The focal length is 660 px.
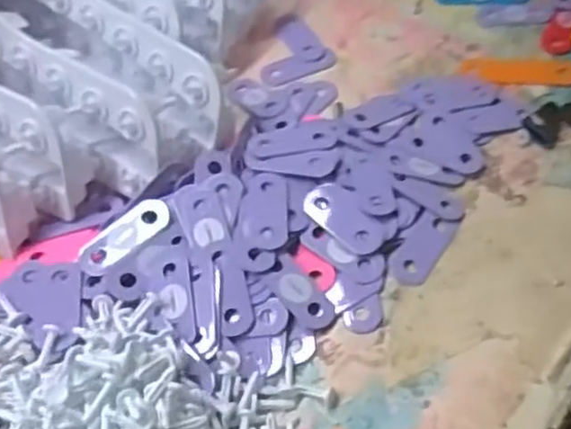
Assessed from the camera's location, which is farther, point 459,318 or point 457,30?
point 457,30

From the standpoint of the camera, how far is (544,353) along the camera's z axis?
347mm

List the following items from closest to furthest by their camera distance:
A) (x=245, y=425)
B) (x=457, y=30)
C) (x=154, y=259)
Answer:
(x=245, y=425), (x=154, y=259), (x=457, y=30)

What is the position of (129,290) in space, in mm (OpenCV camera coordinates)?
(-87, 45, 393)

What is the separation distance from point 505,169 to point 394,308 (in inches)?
5.09

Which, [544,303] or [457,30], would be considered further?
[457,30]

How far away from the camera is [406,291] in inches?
15.21

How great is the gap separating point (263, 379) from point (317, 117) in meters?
0.197

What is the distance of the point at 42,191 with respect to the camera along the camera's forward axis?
42.8cm

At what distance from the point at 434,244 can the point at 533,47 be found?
19.8 centimetres

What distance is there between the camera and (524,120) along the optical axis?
44.2cm

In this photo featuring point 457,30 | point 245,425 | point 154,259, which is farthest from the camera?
point 457,30

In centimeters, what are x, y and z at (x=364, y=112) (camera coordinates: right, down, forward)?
(5.6, -7.0, 46.4)

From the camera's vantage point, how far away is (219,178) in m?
0.425

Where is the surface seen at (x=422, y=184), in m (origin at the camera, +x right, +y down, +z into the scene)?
(0.090, -0.019, 0.425)

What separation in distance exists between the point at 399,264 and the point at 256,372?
107mm

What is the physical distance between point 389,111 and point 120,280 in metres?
0.210

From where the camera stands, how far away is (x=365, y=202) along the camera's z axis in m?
0.412

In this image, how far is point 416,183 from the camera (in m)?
0.425

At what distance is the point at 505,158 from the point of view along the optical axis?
43.6cm

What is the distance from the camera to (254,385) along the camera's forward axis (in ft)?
1.177

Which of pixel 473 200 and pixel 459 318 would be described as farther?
pixel 473 200

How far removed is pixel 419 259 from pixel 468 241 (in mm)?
35
